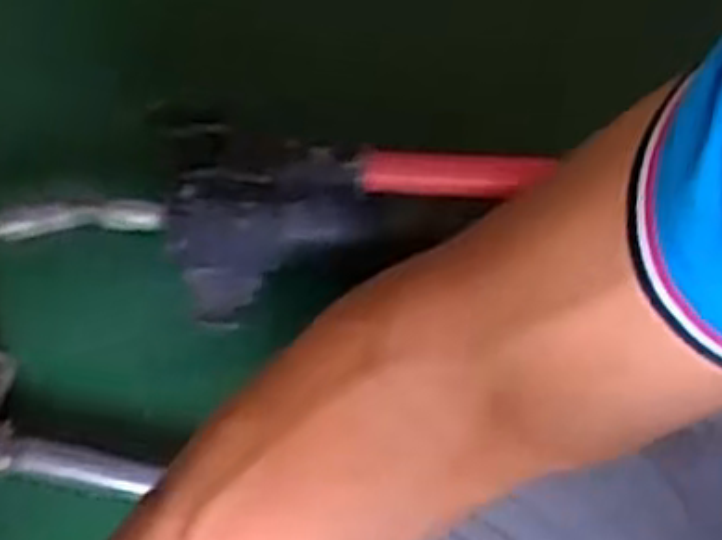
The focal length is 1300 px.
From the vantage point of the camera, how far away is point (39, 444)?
750 mm

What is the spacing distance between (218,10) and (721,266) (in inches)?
25.01

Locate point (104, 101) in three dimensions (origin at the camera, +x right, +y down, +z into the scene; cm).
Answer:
(-18.2, -11.9, 93.1)

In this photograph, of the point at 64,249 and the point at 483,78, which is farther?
the point at 483,78

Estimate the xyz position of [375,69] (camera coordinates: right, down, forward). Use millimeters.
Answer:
(11, -146, 971)

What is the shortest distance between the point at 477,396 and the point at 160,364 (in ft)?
1.469

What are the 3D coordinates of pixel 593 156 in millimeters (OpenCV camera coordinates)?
(64, -31, 364)

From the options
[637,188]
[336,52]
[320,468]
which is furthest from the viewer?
[336,52]

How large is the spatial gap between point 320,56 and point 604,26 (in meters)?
0.217

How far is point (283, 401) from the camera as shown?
41.4cm

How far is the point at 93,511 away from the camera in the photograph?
0.754 m

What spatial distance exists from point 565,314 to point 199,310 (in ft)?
1.623

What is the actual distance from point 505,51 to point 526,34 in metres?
0.019

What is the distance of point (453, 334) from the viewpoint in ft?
1.242

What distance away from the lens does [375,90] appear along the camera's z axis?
3.244ft

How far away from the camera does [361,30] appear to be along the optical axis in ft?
3.070

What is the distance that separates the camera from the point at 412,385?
39.2cm

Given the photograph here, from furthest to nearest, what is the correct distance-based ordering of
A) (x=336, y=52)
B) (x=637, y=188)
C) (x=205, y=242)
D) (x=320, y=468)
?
(x=336, y=52)
(x=205, y=242)
(x=320, y=468)
(x=637, y=188)

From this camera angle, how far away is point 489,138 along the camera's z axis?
3.426 ft

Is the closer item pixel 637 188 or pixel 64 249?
pixel 637 188

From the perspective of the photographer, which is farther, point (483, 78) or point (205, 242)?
point (483, 78)

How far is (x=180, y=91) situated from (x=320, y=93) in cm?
10.5

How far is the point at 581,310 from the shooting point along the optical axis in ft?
1.127
